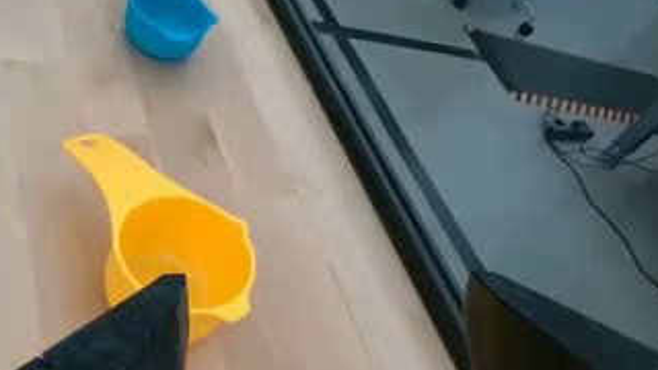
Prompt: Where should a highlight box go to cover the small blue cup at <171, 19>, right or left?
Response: left

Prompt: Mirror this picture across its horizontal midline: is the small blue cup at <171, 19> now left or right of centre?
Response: left

